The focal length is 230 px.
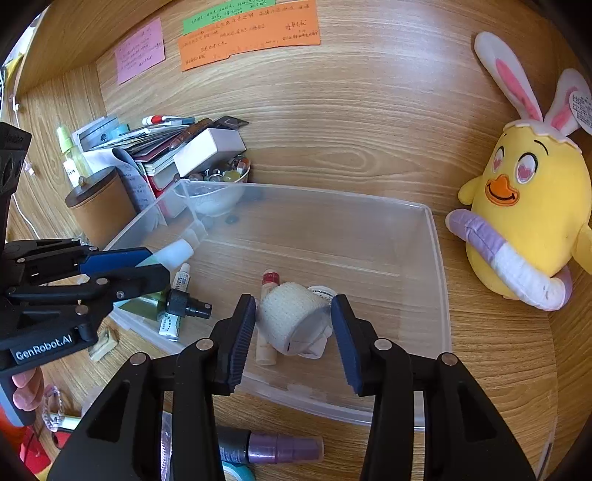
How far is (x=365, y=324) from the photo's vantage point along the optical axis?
9.1cm

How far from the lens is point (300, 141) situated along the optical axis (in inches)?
10.99

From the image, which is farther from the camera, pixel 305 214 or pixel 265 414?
pixel 305 214

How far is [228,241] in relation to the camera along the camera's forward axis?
26.5cm

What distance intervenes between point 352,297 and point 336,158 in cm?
18.0

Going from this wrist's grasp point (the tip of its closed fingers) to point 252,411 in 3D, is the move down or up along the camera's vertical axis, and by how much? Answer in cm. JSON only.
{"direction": "down", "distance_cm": 8.1}

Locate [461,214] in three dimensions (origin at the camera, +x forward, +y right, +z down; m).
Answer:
(0.168, 0.157, -0.029)

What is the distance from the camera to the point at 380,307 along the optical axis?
0.185 meters

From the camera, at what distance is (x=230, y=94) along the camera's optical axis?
25.8cm

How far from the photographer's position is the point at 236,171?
0.890ft

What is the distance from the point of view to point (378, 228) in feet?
0.635

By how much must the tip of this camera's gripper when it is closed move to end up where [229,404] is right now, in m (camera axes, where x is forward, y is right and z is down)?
(0.005, -0.046, 0.080)

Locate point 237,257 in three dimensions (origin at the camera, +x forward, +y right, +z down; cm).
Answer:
(24.7, -5.9, 1.3)

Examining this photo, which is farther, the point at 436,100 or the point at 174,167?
the point at 174,167

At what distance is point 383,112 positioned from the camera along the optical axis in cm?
21.9

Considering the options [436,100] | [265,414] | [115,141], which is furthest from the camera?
[115,141]

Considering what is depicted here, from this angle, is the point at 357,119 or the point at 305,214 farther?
the point at 357,119

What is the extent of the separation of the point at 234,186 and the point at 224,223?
6.4 centimetres

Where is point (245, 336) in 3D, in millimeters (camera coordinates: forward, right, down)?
(93, -20, 39)

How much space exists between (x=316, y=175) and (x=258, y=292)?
0.181 metres

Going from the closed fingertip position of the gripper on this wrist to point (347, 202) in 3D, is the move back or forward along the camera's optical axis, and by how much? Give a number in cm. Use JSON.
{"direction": "forward", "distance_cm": 5.8}

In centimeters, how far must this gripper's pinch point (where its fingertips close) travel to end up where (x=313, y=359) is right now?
5.8

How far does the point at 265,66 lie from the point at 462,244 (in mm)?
331

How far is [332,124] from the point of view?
25.1 cm

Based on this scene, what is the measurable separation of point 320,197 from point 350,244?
0.188 ft

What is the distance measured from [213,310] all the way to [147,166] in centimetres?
20.7

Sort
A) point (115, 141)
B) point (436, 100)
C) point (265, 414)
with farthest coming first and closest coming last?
point (115, 141) → point (436, 100) → point (265, 414)
